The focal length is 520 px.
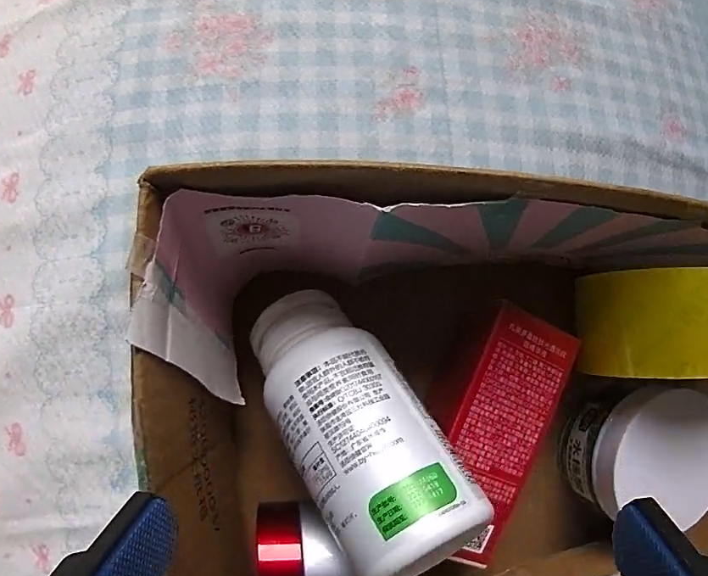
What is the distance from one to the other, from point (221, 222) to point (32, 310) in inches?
4.85

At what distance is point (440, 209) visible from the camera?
5.79 inches

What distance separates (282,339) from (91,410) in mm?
102

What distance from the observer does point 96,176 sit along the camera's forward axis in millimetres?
220

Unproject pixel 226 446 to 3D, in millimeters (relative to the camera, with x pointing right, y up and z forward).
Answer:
(-50, -60, 192)

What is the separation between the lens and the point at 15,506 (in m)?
0.195

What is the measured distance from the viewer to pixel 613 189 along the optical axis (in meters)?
0.141

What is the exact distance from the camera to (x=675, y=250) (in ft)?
0.605

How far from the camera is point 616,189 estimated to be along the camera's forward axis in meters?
0.141

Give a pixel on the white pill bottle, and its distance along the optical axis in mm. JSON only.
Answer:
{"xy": [363, 435], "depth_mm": 151}

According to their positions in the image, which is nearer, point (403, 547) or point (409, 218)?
point (403, 547)

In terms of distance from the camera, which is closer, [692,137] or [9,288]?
[9,288]

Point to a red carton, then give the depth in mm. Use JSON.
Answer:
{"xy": [503, 427], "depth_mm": 188}

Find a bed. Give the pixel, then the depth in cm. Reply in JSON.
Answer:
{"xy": [312, 45], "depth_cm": 23.8}

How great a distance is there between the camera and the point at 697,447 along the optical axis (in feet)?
0.602

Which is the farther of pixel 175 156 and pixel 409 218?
pixel 175 156

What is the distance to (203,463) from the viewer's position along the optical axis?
162 millimetres

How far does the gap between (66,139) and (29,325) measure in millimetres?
89

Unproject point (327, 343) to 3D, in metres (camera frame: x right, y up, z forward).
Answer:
(-0.009, -0.018, 0.173)

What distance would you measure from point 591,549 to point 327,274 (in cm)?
17.7
